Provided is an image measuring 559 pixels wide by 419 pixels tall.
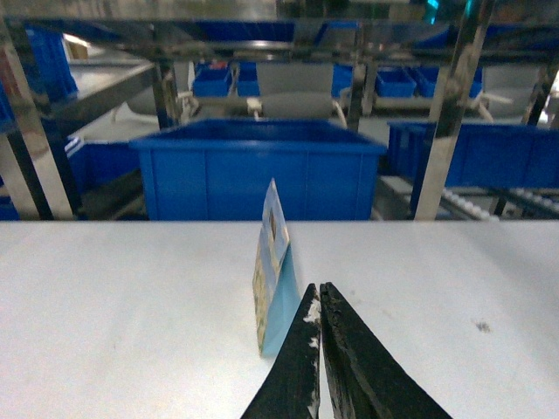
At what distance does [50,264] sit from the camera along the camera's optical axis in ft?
1.654

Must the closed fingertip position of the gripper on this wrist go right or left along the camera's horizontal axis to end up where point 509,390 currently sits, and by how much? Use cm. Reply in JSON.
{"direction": "right", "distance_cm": 21.5}

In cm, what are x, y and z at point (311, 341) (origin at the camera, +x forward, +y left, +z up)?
(7.4, -0.5, -2.7)

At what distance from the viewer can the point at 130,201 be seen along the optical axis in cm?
88.0

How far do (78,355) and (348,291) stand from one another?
1.063 feet

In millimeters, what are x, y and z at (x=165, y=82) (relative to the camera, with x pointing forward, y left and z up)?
(1129, 394, 432)

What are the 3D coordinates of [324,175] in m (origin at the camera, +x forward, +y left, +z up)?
(0.655, -0.068, 0.075)

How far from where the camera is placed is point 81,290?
461mm

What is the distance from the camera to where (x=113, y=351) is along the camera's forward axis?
37.9cm

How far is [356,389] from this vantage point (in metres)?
0.065

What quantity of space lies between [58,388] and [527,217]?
3.547 feet

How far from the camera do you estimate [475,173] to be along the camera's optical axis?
1014 millimetres

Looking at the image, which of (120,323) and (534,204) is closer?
(120,323)

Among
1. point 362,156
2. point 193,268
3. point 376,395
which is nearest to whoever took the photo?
point 376,395

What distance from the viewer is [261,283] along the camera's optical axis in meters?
0.405

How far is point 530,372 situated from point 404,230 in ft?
0.914

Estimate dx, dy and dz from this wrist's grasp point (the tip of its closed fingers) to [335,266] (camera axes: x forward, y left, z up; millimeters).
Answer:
(414, -61, -51)

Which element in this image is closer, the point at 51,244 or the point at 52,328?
the point at 52,328

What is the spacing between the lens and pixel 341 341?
7.4 centimetres

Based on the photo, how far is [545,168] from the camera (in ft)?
3.331

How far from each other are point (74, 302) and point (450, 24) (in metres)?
0.616

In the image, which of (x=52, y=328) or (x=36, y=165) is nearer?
(x=52, y=328)

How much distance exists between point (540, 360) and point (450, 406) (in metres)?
0.132

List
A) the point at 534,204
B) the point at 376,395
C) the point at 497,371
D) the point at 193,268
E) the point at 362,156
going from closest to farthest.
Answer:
the point at 376,395
the point at 497,371
the point at 193,268
the point at 362,156
the point at 534,204

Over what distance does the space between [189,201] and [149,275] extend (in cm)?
20.8

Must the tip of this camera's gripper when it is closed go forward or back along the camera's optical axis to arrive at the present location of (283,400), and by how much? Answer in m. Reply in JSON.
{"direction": "back", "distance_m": 0.040}

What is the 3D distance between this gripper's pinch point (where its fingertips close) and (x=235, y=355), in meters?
0.313
